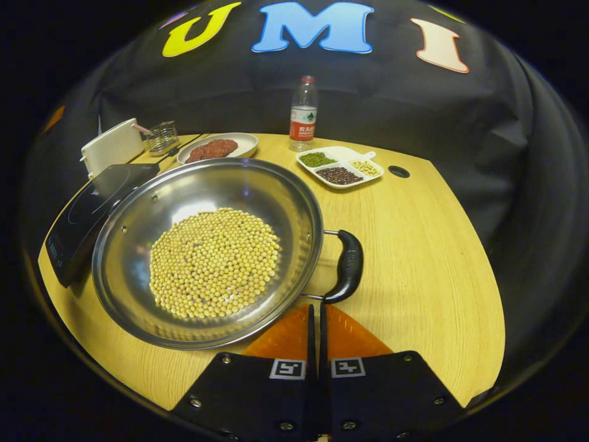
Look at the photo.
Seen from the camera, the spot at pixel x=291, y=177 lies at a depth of 221 millimetres.
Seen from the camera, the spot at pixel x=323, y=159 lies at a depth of 410 millimetres.
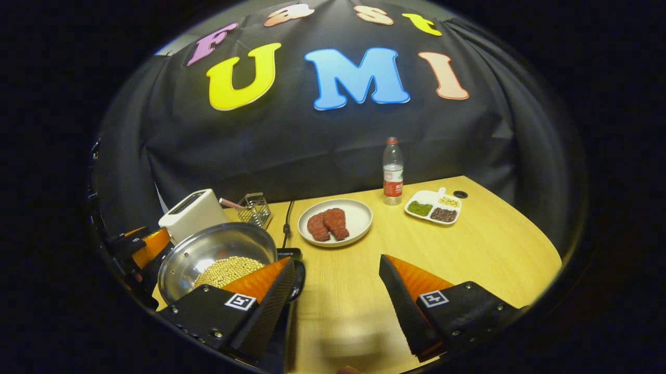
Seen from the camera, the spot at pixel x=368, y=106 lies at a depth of 492 millimetres.
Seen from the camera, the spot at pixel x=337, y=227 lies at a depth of 406 millimetres.
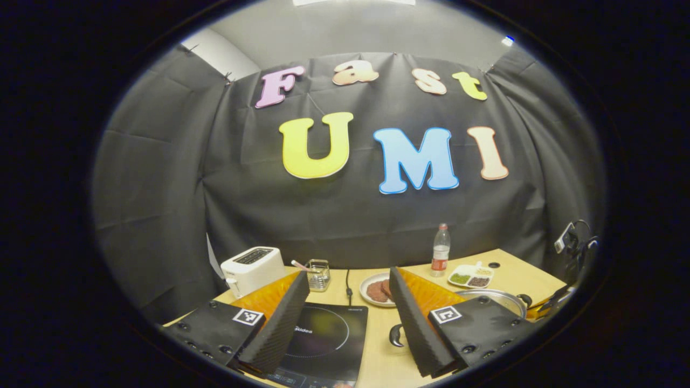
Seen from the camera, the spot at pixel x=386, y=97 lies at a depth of 719 millimetres.
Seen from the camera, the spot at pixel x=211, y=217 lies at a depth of 762 millimetres.
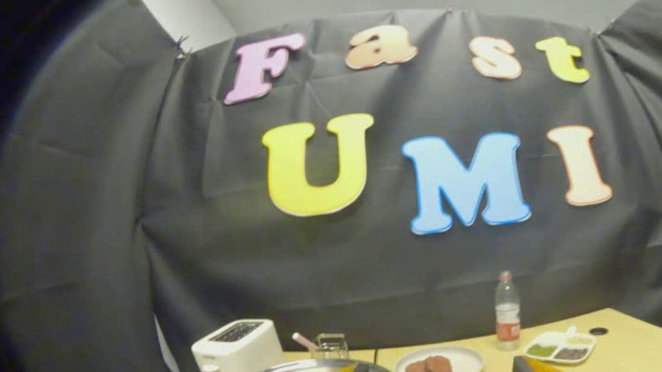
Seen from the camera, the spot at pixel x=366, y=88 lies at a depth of 1002 millimetres.
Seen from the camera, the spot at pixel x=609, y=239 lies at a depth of 602 millimetres.
